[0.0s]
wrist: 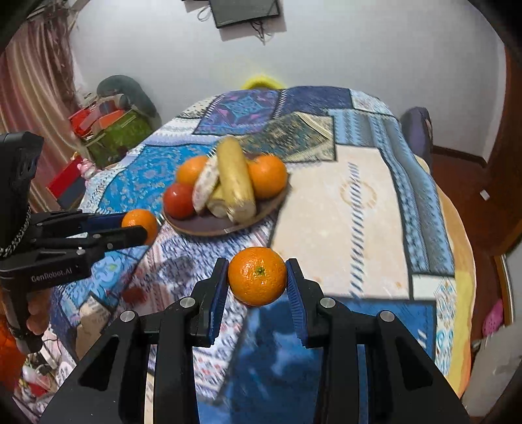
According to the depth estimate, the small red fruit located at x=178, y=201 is 25.7 centimetres from the camera.
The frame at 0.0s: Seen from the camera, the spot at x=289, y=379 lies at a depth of 13.7 centimetres.
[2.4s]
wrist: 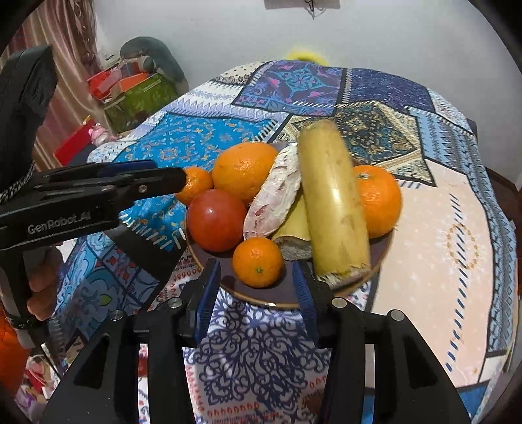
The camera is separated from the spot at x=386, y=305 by 12.3 centimetres.
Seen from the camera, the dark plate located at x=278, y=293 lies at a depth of 13.1 centimetres.
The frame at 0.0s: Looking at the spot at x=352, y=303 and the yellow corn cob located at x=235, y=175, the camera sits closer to the spot at x=352, y=303.
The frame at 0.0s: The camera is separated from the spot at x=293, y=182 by 29.8 centimetres.
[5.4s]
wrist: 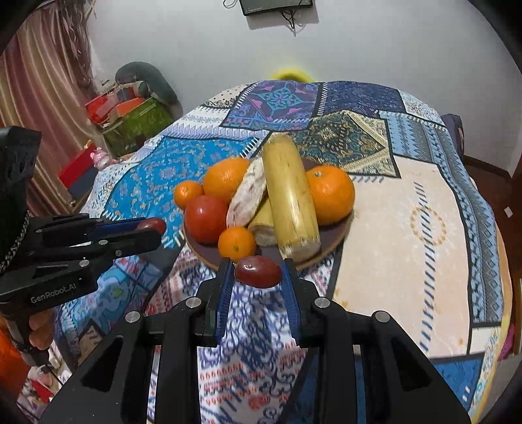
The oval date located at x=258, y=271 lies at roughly 11.2 centimetres from the camera.
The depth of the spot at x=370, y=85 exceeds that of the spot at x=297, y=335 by 30.2 centimetres.
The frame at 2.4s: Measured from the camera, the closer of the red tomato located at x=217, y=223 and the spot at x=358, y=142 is the red tomato located at x=217, y=223.
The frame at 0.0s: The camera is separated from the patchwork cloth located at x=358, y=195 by 25.4 centimetres.
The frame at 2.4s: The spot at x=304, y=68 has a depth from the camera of 38.9 centimetres.
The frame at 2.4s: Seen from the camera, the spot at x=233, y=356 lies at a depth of 12.2 centimetres.
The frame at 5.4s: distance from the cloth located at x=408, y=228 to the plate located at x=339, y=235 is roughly 9.1 centimetres
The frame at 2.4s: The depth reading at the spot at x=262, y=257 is 12.5 centimetres.
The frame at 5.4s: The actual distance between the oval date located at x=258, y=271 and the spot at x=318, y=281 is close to 8.4 centimetres.
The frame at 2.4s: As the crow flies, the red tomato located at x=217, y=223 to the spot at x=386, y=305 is 14.7 centimetres.
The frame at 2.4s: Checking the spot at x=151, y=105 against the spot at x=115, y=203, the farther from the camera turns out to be the spot at x=151, y=105.
